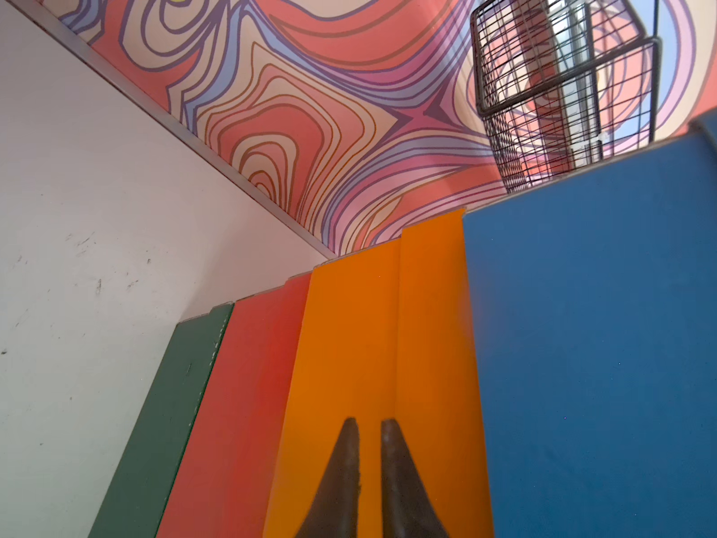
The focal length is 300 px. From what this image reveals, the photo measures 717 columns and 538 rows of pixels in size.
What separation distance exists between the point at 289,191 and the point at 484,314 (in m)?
0.46

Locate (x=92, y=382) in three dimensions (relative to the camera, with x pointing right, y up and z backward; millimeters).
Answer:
(-253, -100, -294)

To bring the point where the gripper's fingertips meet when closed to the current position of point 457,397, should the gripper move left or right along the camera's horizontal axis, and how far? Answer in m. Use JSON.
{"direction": "right", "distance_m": 0.037}

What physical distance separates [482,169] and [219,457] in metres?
0.46

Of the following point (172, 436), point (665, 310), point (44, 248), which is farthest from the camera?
point (44, 248)

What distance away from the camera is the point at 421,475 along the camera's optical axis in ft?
0.38

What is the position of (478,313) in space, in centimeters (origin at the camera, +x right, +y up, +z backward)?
(5.2, -1.8, -12.7)

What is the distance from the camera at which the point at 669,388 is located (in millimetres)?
83

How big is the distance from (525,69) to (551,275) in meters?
0.33

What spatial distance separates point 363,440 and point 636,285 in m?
0.12

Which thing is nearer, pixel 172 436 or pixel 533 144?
pixel 172 436

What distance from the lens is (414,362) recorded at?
0.14 m

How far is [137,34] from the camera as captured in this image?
354 mm

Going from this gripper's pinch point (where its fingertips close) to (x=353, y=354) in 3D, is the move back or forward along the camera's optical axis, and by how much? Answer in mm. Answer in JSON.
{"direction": "forward", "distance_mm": 72}

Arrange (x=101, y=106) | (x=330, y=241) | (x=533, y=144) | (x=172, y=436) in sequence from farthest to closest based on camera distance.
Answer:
(x=330, y=241) → (x=533, y=144) → (x=101, y=106) → (x=172, y=436)

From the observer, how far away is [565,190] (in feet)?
0.41

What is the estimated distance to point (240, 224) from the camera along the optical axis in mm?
462

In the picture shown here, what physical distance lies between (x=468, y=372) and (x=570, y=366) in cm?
3.6

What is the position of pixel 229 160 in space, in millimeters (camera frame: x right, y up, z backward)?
(-205, 162, -484)

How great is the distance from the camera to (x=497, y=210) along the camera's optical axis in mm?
144

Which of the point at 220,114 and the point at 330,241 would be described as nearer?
the point at 220,114

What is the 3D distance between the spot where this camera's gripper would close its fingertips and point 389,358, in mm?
57

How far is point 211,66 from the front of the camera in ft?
1.23

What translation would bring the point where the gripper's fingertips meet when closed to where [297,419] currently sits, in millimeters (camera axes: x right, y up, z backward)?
(-38, -31, -78)

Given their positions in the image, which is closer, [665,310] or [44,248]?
[665,310]

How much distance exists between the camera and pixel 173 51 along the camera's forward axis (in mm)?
366

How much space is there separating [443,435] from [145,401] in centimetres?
33.3
